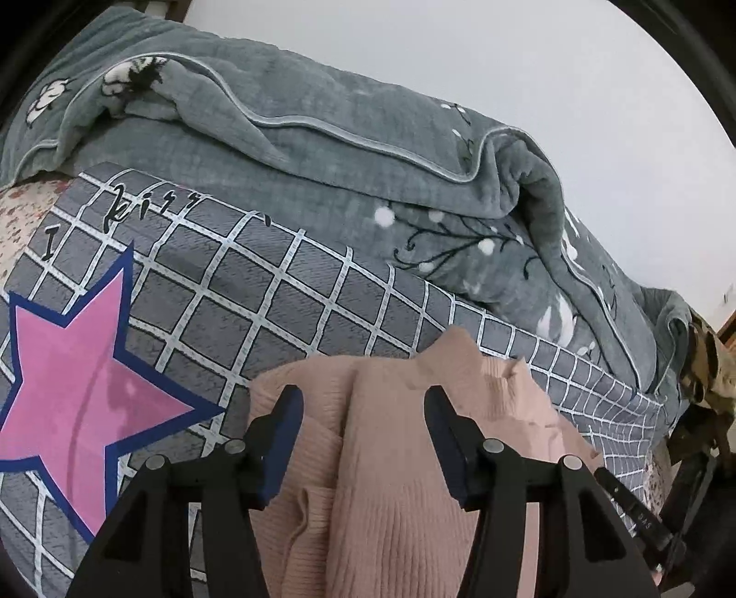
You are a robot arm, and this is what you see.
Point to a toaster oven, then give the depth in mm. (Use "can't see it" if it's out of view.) can't see it
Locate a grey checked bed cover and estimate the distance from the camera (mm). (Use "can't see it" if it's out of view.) (285, 285), 185 mm
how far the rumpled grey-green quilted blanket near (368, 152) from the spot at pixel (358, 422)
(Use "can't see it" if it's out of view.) About 216 mm
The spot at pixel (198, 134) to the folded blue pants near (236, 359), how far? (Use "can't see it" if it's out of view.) can't see it
